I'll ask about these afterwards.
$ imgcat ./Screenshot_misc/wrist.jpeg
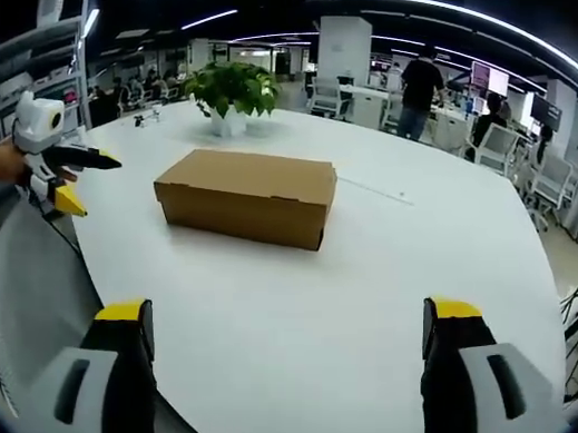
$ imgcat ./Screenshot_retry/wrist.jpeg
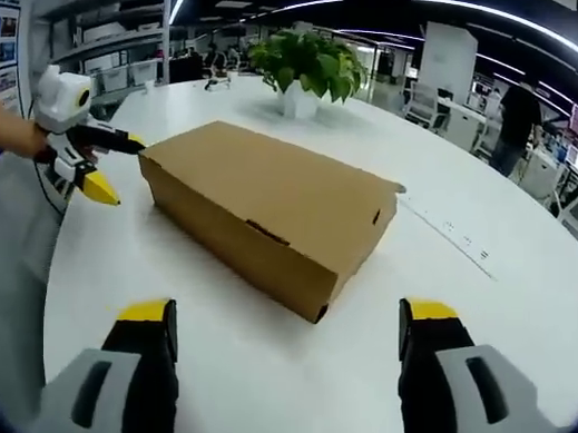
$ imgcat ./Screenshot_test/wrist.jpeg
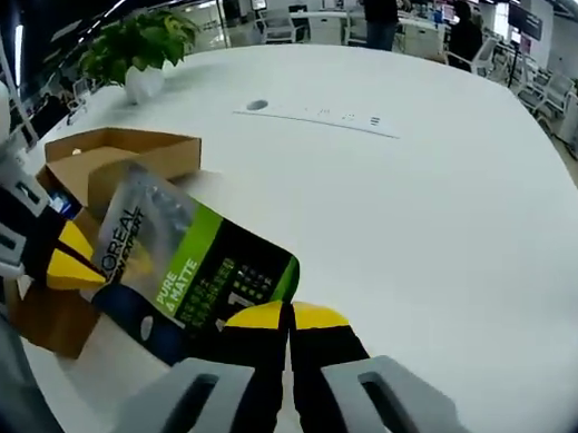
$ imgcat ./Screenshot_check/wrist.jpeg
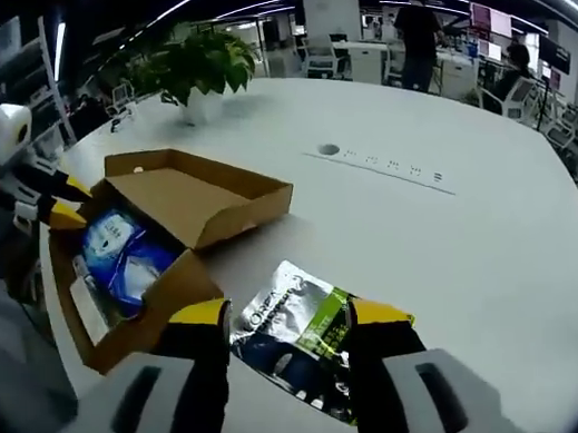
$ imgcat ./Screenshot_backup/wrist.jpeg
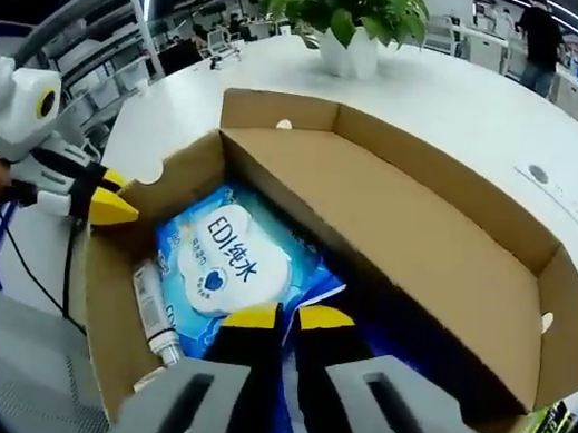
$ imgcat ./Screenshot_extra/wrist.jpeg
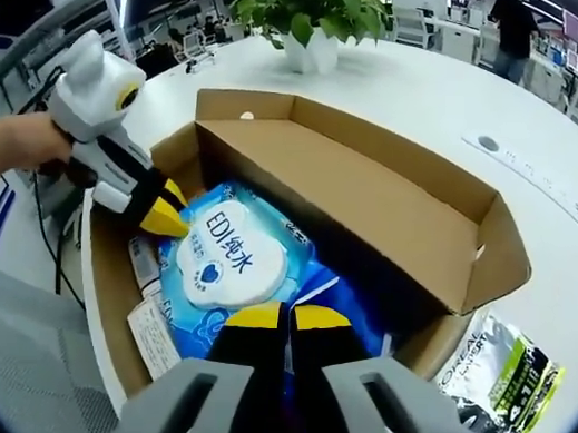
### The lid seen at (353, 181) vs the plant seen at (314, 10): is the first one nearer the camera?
yes

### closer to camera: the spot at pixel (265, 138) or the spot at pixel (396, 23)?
the spot at pixel (265, 138)

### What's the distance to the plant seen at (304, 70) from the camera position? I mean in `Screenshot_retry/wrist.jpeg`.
56.6 cm

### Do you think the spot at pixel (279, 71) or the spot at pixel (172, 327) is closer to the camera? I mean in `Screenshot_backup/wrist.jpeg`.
the spot at pixel (172, 327)

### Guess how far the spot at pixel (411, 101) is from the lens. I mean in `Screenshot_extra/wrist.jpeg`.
36.4 cm

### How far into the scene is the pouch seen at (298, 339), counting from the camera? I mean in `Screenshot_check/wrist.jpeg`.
20.4 cm

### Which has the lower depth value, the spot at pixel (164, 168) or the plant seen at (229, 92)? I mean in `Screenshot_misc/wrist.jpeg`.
the spot at pixel (164, 168)

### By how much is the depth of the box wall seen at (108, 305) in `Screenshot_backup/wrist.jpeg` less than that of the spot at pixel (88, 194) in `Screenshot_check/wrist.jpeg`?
17.1 cm

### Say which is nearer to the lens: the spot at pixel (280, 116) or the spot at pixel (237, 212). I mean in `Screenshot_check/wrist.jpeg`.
the spot at pixel (237, 212)

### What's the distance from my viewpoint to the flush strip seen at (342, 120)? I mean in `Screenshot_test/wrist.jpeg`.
33.5 cm

